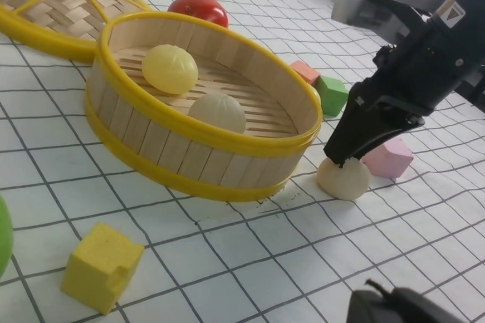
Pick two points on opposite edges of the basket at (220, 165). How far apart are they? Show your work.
Physical span ~ 19.7 cm
Edge pixels: (95, 57), (299, 159)
Span in pixels = sqrt((299 - 95)**2 + (159 - 57)**2) = 228 px
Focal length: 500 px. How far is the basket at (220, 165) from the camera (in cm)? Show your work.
Depth = focal length * physical span / span in pixels = 500 * 19.7 / 228 = 43.2 cm
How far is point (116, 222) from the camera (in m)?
0.37
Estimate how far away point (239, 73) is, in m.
0.56
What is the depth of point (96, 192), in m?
0.39
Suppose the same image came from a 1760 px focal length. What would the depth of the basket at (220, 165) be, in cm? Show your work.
Depth = focal length * physical span / span in pixels = 1760 * 19.7 / 228 = 152.1 cm
